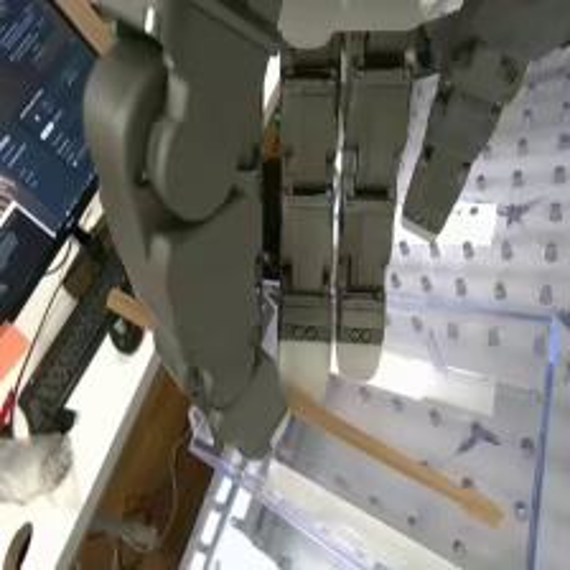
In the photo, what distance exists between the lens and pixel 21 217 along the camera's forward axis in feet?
2.402

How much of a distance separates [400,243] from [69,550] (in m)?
0.516

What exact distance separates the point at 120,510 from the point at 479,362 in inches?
66.47

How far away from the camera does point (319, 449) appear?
0.254 m

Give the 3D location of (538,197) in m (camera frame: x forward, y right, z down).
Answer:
(0.247, 0.178, -0.047)

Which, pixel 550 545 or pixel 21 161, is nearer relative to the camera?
pixel 550 545

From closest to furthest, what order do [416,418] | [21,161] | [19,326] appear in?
[416,418] → [21,161] → [19,326]

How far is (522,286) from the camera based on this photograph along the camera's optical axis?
0.753ft

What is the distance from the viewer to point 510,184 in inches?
10.34

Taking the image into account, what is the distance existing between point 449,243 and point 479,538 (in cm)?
15.7

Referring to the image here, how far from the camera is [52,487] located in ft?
1.695

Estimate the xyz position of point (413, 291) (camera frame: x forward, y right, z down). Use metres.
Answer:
(0.273, 0.098, 0.005)

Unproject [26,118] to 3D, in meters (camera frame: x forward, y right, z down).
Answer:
(0.728, -0.552, -0.262)

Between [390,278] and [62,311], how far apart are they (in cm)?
82.1

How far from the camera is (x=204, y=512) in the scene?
0.926ft

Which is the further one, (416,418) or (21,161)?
(21,161)

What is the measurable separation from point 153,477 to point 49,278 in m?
0.824

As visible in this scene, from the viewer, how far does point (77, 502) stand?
18.98 inches

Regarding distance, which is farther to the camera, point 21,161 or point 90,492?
point 21,161

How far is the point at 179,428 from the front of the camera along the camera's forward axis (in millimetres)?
1522

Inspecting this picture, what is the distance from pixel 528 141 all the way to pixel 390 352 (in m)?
0.165

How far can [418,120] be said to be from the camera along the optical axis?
35.7 centimetres

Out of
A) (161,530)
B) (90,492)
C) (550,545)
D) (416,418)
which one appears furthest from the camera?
(161,530)
